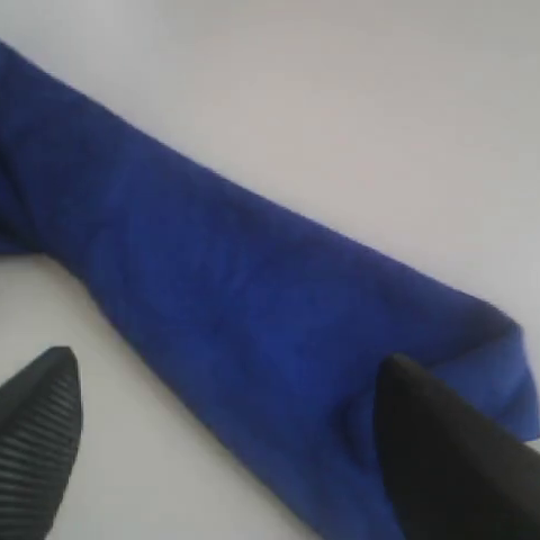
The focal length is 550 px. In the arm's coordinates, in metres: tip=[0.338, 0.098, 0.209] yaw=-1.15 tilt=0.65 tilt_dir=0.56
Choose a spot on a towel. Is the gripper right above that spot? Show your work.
Towel: pixel (242, 281)
Spot straight below the gripper: (255, 403)
Error right in the picture ≈ -0.008 m
Error up in the picture ≈ 0.068 m
Picture right, in the arm's axes = (cos(yaw), sin(yaw)) = (cos(-1.15), sin(-1.15)) = (0.408, -0.913)
Picture up, in the arm's axes = (-sin(yaw), cos(yaw)) = (0.913, 0.408)
Move = error right * picture right + error up * picture up = -0.008 * (0.408, -0.913) + 0.068 * (0.913, 0.408) = (0.059, 0.035) m
New position = tip + move = (0.338, 0.098) + (0.059, 0.035) = (0.397, 0.133) m
Distance to move = sqrt(0.059^2 + 0.035^2) = 0.069 m
Lined up (within 0.02 m)? 0.069 >= 0.02, so no
